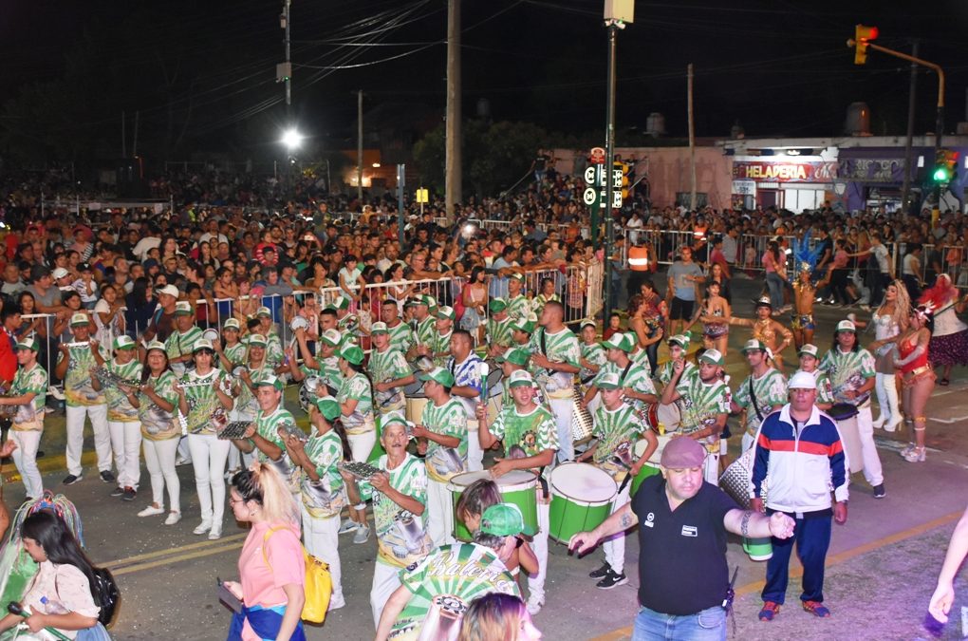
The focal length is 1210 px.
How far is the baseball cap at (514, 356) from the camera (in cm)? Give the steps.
Endpoints: (500, 357), (528, 361)
True span ≈ 23.3 cm
Span in the image = √((528 - 500)² + (361 - 357)²) = 28 px
Distance = focal length · true span / span in the image = 1210 · 23.3 / 28 = 1006.9 cm
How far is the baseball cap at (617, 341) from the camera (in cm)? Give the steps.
Endpoints: (602, 341), (634, 347)
True span ≈ 27.7 cm
Span in the image = √((634 - 602)² + (347 - 341)²) = 33 px
Distance = focal length · true span / span in the image = 1210 · 27.7 / 33 = 1015.7 cm
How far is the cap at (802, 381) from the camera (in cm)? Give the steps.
Endpoints: (787, 381), (816, 382)
True span ≈ 20.6 cm
Span in the image = √((816 - 787)² + (382 - 381)²) = 29 px
Distance = focal length · true span / span in the image = 1210 · 20.6 / 29 = 859.5 cm
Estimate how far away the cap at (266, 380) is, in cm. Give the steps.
Endpoints: (253, 384), (283, 388)
True span ≈ 22.7 cm
Span in the image = √((283 - 253)² + (388 - 384)²) = 30 px
Distance = focal length · true span / span in the image = 1210 · 22.7 / 30 = 915.6 cm
